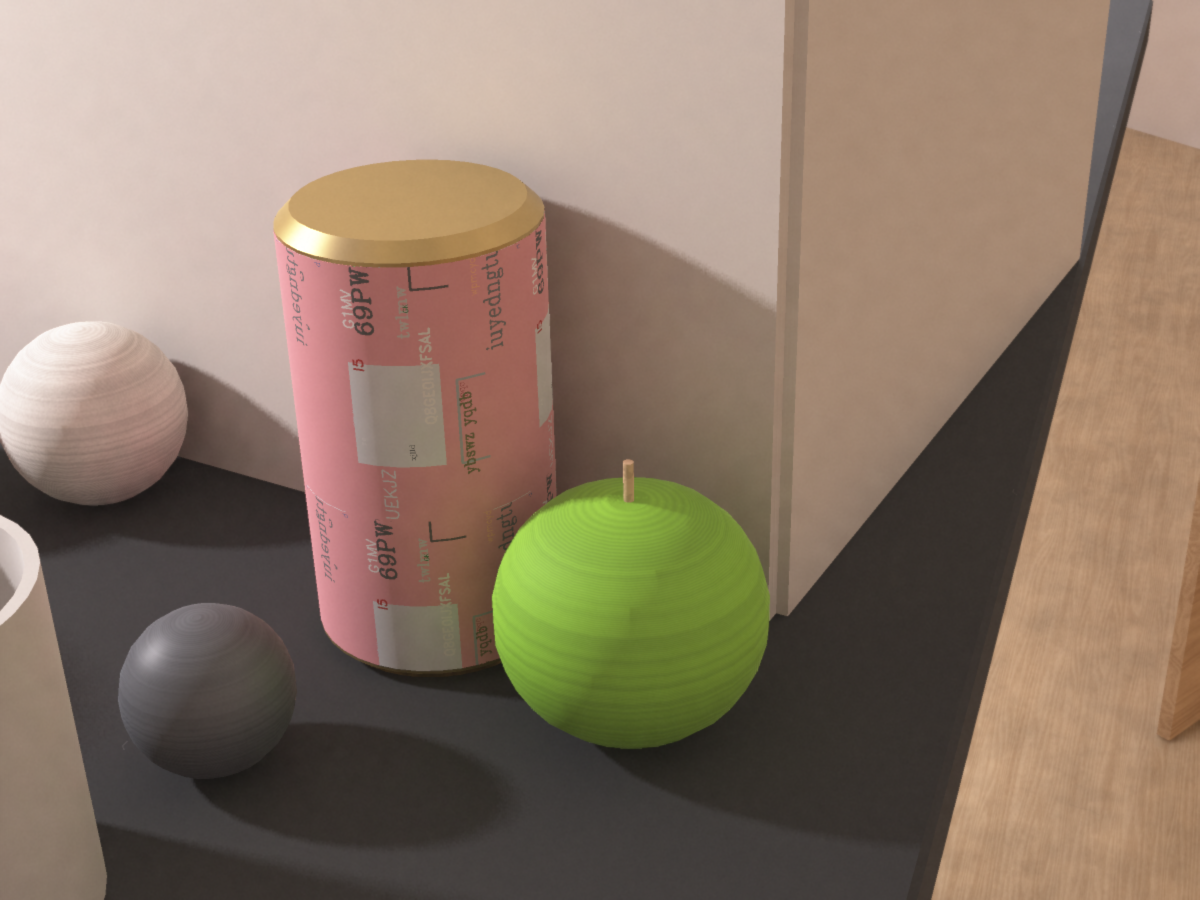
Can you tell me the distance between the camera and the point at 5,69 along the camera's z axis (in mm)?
514

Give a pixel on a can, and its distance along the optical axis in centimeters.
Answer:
[417, 399], 39.7 centimeters

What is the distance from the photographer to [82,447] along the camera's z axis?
0.492m

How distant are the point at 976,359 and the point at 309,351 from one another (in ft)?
0.870

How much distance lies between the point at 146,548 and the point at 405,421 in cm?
14.0

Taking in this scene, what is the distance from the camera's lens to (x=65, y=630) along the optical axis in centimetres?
46.3

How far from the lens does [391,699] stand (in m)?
0.432

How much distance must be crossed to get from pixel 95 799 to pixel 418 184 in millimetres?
168

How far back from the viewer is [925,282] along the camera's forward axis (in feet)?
1.659

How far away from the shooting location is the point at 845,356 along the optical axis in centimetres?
45.6

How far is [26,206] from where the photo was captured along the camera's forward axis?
53.6cm

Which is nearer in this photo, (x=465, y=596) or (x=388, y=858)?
(x=388, y=858)

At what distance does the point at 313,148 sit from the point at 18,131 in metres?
0.118

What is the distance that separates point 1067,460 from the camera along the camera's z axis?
2080 mm

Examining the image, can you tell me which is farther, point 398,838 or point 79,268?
point 79,268

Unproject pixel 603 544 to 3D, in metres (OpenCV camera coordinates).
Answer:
(0.001, 0.022, 0.383)

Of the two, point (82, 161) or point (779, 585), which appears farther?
point (82, 161)

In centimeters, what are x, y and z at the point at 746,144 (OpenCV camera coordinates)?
(3.5, -7.3, 39.8)
